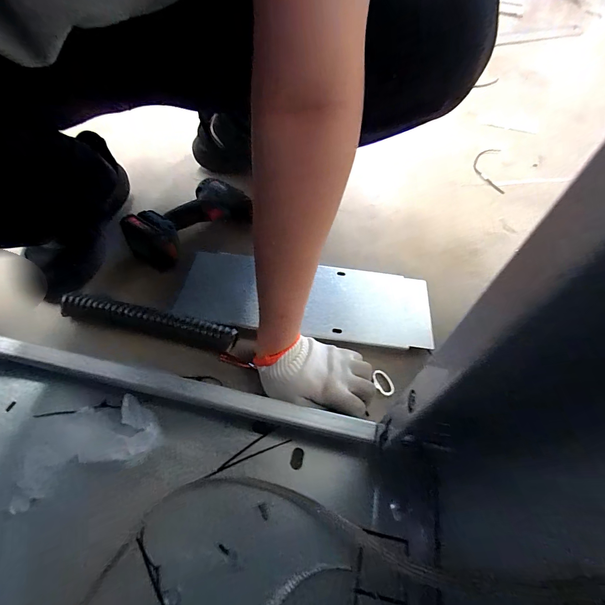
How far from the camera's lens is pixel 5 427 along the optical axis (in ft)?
1.286

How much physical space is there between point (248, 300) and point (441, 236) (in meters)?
0.407

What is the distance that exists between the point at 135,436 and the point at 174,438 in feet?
0.145

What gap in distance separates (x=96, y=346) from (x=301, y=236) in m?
0.359

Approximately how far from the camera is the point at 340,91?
10.29 inches

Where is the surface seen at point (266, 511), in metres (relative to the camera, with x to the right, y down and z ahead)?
(-0.039, 0.225, 0.349)

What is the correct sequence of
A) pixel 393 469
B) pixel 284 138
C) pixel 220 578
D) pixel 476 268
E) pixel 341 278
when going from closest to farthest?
pixel 284 138
pixel 220 578
pixel 393 469
pixel 341 278
pixel 476 268

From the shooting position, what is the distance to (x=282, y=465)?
376 mm

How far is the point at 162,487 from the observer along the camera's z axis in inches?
14.13

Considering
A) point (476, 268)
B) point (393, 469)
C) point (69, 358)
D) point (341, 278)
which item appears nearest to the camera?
point (393, 469)

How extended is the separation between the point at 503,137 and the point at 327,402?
34.41 inches

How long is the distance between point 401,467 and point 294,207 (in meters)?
0.304

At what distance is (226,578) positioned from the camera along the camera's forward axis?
0.318m

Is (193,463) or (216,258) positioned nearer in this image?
(193,463)

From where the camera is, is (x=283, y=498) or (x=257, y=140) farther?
(x=283, y=498)

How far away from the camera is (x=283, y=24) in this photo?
0.760 feet

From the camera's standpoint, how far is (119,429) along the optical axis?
375 mm

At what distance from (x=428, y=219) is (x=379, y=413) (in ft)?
1.444

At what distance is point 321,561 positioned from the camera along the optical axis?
12.91 inches

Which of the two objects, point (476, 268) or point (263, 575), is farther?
point (476, 268)

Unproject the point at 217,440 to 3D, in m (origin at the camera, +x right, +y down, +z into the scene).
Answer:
(-0.102, 0.165, 0.388)

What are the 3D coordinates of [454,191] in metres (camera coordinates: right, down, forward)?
(0.338, -0.247, 0.724)

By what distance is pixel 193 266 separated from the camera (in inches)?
21.20
